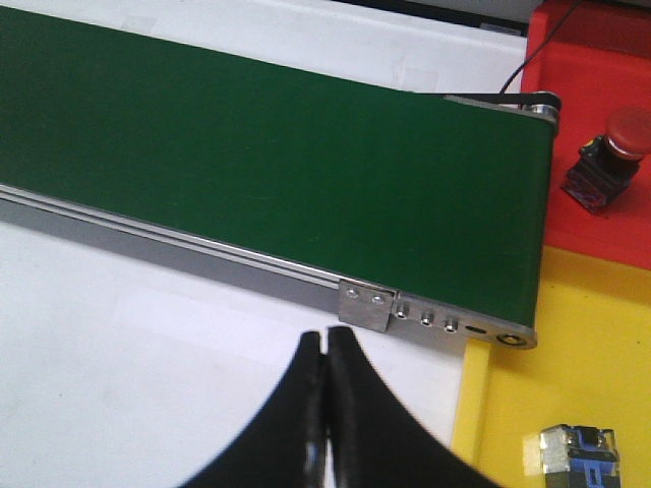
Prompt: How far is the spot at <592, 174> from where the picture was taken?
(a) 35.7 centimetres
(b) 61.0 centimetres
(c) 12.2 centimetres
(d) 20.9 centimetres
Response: (a) 35.7 centimetres

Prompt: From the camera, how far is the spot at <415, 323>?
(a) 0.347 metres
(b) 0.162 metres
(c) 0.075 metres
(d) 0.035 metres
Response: (a) 0.347 metres

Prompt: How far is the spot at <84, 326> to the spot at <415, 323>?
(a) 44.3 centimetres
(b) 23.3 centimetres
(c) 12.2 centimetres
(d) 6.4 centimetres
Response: (b) 23.3 centimetres

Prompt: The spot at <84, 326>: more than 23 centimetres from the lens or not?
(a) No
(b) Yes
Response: (b) Yes

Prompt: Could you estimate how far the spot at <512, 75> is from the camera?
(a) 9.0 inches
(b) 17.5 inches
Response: (b) 17.5 inches

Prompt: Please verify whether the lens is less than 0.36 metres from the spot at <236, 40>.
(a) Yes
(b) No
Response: (b) No

